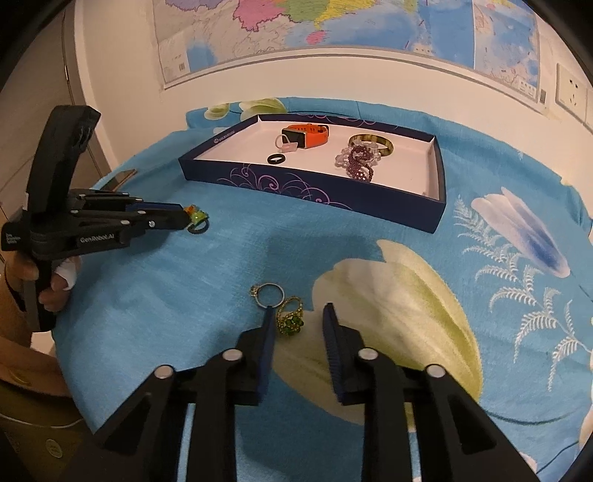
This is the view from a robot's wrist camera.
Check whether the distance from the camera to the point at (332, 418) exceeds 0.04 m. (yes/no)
yes
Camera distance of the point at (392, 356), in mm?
107 mm, roughly.
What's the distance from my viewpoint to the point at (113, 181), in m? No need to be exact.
It's 0.31 m away.
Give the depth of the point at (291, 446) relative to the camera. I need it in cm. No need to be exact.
It's about 8 cm away.
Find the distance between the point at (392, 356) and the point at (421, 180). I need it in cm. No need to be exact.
The distance is about 20 cm.
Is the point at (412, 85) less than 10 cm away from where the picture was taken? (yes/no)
no
